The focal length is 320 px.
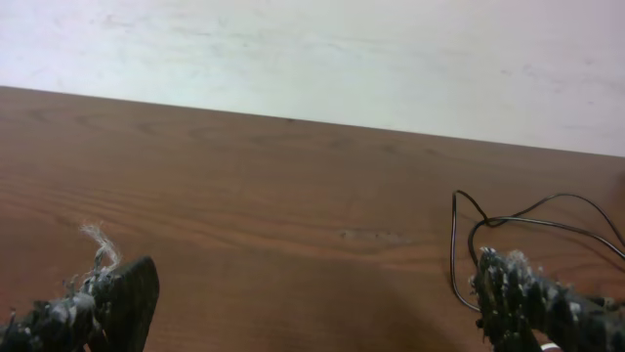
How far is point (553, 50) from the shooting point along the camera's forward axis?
0.50 metres

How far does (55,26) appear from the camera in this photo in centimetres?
55.5

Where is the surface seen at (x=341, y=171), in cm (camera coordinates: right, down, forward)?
(4.6, -0.4, 46.1)

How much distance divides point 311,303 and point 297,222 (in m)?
0.11

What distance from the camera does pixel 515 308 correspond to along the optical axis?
0.08m

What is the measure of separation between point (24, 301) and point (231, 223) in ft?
0.59

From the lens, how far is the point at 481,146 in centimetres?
57.3

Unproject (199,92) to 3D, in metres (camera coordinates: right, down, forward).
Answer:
(-0.206, -0.154, 0.592)

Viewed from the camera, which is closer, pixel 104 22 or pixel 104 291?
pixel 104 291

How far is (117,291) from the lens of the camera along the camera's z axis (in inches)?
2.94

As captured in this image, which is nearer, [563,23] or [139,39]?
[563,23]

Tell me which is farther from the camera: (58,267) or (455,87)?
(455,87)

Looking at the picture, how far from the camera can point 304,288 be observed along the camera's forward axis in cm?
28.8

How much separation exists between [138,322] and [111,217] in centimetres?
31.1

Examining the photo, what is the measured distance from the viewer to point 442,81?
1.776ft

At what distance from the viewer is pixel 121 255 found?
30.2cm

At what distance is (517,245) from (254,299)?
298mm
